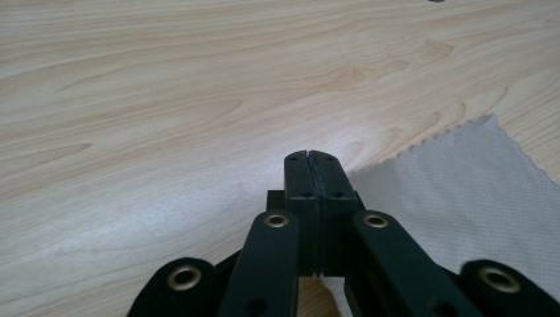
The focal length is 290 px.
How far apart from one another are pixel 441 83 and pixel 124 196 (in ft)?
0.884

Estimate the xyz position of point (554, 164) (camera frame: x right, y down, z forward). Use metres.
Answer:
(0.227, 0.005, 0.236)

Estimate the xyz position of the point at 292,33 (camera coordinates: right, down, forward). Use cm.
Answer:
(1.1, -11.1, 25.3)

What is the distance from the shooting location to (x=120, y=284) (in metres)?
0.140

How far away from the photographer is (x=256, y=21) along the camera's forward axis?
0.824ft

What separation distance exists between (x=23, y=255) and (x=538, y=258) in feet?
0.993

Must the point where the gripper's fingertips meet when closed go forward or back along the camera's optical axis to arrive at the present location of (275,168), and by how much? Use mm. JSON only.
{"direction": "forward", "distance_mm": 73}

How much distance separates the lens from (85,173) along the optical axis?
16.2 centimetres

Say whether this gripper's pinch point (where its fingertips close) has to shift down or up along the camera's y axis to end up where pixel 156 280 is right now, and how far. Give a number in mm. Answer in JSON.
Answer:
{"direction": "down", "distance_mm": 18}

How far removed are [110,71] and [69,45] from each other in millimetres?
37

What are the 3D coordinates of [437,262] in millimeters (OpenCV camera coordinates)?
(98, 64, 177)

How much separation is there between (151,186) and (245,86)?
9.8 cm

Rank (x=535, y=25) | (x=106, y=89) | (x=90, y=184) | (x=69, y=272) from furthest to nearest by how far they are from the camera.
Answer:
(x=535, y=25) → (x=106, y=89) → (x=90, y=184) → (x=69, y=272)

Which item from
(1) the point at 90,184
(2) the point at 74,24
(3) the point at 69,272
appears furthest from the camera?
(2) the point at 74,24

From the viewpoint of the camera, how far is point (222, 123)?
196 millimetres

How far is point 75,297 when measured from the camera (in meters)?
0.135

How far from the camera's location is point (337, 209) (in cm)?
8.3

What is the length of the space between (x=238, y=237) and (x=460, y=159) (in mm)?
178

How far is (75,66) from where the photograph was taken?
19.5cm

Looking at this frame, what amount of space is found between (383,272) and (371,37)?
26.4 centimetres

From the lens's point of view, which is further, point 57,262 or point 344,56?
point 344,56

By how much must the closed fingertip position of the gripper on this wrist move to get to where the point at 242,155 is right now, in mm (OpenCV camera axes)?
(-34, -10, 73)

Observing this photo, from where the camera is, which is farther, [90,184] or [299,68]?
[299,68]

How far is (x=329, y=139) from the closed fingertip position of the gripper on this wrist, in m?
0.099

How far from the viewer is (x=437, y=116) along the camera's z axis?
0.238 m

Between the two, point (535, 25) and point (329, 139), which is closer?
point (329, 139)

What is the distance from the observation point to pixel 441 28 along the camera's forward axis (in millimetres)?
302
